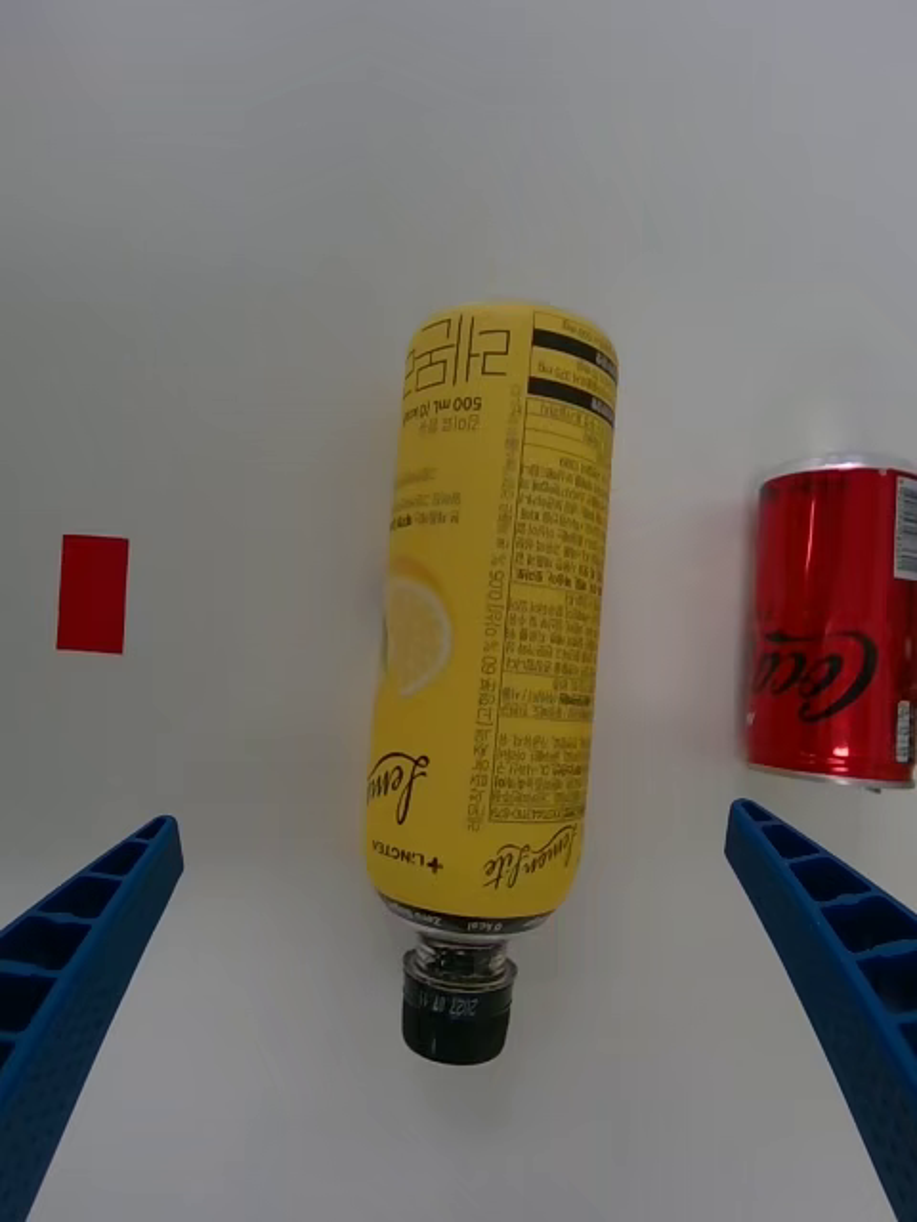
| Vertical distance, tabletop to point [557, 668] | 6.2 cm |
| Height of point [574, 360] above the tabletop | 6.3 cm |
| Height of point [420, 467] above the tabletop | 5.0 cm |
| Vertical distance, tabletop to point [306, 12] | 0.0 cm |
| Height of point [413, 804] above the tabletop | 5.5 cm |
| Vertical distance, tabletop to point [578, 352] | 6.3 cm |
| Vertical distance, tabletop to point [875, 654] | 5.1 cm |
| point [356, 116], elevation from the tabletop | 0.0 cm |
